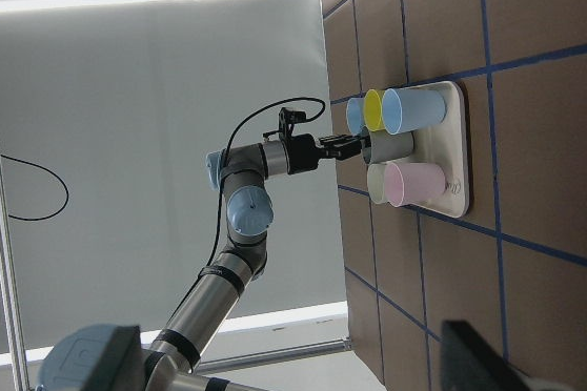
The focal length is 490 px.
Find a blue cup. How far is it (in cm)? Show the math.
Location: (408, 109)
Edges: (382, 112), (445, 108)
Apparent size = √((445 - 382)² + (112 - 108)²) = 63 px
Actual size ≈ 10.0 cm
Depth = focal length × actual size / apparent size = 490 × 10.0 / 63 = 77.8 cm
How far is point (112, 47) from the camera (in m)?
2.533
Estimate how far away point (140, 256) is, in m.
2.603
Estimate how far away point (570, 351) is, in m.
0.590
